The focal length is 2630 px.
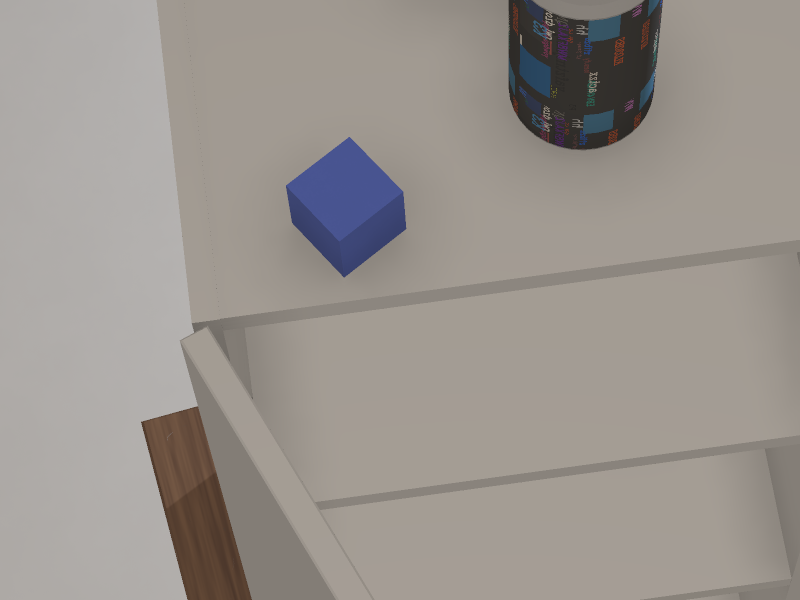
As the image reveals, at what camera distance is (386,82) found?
1.209m

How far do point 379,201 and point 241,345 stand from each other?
0.231m

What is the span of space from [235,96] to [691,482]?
536mm

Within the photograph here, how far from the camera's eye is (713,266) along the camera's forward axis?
1429mm

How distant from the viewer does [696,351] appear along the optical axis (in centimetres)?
140.8

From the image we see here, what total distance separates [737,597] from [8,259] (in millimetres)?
1072

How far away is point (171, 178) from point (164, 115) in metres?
0.075

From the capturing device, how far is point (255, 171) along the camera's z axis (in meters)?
1.192

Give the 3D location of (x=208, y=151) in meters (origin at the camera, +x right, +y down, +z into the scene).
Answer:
(-0.087, -0.068, 1.197)

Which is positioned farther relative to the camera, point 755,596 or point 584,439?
point 755,596

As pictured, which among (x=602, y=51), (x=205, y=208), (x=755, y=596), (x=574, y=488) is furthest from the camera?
(x=755, y=596)

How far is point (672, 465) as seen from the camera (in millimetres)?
1637

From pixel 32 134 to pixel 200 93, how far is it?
5.104ft

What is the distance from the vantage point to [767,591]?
1.711m

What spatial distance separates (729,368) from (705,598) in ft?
1.580

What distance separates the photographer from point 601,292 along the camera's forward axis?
1425 mm

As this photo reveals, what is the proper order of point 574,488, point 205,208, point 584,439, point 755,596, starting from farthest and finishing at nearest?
point 755,596
point 574,488
point 584,439
point 205,208

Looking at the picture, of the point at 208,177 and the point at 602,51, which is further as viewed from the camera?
the point at 208,177

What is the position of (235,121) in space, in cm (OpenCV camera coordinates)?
(-7.5, -8.2, 120.4)

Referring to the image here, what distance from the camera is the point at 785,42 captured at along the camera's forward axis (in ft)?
3.970

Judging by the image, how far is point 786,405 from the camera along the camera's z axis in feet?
4.570

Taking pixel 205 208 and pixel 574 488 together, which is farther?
pixel 574 488

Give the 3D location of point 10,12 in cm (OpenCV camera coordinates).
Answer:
(-41.4, -30.6, 280.0)
